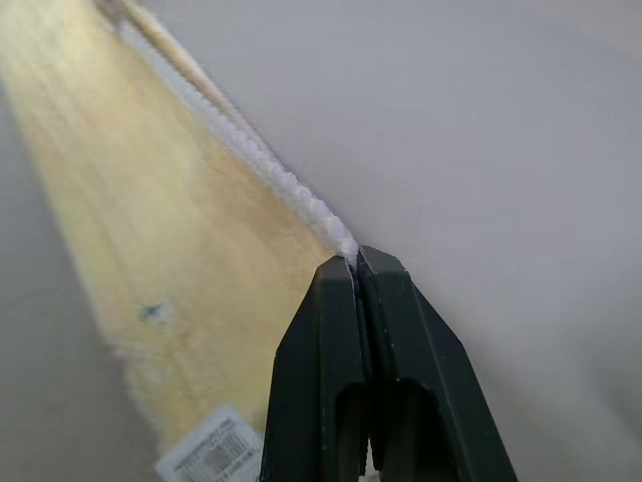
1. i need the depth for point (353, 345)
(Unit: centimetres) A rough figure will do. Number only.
6
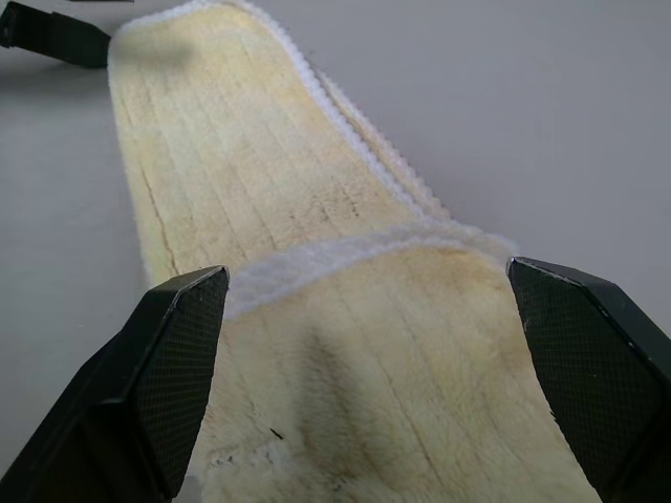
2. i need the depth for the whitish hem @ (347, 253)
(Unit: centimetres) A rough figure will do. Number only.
15
